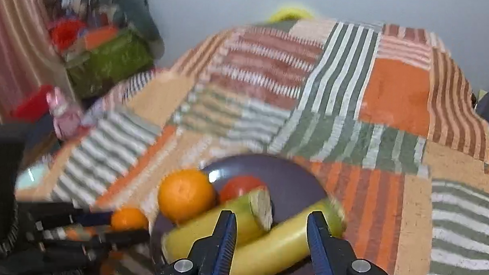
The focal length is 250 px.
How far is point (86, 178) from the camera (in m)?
0.326
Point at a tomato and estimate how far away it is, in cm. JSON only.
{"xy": [239, 185], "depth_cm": 23.7}
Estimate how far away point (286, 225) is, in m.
0.199
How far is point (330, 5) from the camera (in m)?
1.018
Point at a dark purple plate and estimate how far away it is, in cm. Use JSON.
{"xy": [293, 187], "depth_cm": 26.5}
